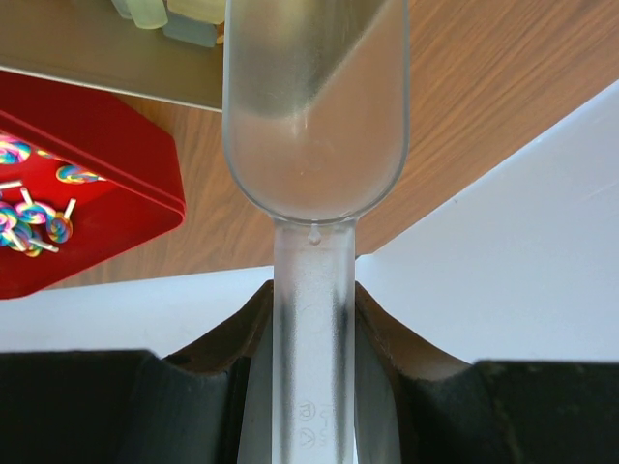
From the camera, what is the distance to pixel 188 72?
176 millimetres

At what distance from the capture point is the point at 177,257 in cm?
47.0

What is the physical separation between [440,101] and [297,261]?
0.878 feet

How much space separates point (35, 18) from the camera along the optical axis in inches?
5.60

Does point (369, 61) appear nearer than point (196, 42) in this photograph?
Yes

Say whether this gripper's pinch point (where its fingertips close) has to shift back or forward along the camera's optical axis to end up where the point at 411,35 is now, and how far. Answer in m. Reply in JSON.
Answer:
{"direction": "forward", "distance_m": 0.094}

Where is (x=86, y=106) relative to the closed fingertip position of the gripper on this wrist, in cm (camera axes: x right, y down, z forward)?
(-11.8, -8.6, 4.5)

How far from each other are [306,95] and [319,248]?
0.137ft

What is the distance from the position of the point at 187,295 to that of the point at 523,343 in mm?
473

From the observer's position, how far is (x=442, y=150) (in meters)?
0.404

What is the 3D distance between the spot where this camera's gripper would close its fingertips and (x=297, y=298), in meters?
0.042

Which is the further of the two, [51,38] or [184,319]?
[184,319]

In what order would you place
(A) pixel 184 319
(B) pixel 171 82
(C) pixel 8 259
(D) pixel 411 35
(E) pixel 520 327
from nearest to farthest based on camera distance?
(B) pixel 171 82 → (D) pixel 411 35 → (C) pixel 8 259 → (E) pixel 520 327 → (A) pixel 184 319

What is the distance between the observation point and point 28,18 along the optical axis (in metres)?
0.141

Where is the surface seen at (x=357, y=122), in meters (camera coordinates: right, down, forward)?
(0.011, -0.031, 0.101)

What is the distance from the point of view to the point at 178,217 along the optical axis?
0.261 metres

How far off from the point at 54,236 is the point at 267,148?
0.280 m

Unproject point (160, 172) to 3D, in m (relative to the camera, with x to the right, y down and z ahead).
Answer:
(-0.098, -0.041, 0.237)

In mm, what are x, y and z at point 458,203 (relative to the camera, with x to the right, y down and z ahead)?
(202, -50, 543)

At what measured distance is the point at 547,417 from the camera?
3.1 cm

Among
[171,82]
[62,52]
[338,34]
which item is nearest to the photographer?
[338,34]

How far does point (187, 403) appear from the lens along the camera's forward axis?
0.032m

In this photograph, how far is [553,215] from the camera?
0.434m

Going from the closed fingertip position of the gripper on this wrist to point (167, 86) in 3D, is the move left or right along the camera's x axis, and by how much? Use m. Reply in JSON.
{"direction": "left", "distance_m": 0.063}

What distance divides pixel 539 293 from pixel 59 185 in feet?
1.640

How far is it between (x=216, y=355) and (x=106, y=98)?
0.646 ft

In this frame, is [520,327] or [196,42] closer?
[196,42]
